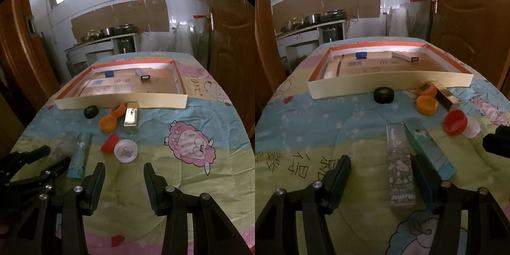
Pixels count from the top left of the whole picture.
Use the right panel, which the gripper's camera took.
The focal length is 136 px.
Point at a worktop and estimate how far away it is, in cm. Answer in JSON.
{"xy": [300, 145], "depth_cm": 13.3}
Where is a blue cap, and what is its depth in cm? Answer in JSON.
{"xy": [361, 55], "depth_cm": 30.7}
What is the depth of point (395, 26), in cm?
122.0
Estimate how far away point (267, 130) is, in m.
0.14
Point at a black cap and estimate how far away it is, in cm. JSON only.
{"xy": [383, 94], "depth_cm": 18.5}
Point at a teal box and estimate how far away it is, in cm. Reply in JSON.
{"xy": [430, 147], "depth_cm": 12.5}
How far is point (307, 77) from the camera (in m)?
0.25
